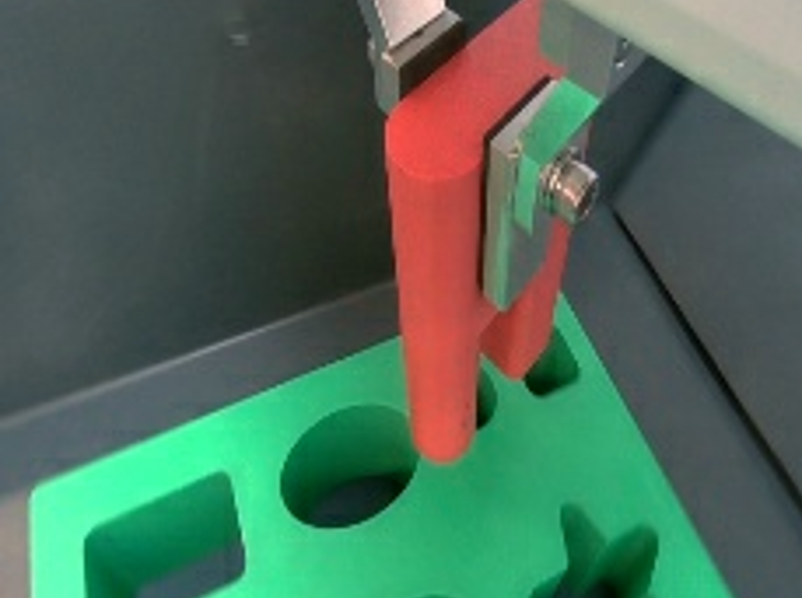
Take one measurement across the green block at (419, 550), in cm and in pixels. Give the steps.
Physical span ≈ 24.7 cm
Opposite edges: (33, 550), (702, 550)
Span in pixels = 702 - 33 = 669 px
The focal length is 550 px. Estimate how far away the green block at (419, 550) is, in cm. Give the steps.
Distance from the camera = focal length * physical span / span in pixels = 550 * 24.7 / 669 = 20.3 cm
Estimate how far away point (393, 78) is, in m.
0.125
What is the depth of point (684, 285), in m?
0.325
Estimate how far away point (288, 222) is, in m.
0.282
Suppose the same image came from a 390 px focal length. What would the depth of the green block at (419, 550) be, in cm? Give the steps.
Distance from the camera = focal length * physical span / span in pixels = 390 * 24.7 / 669 = 14.4 cm
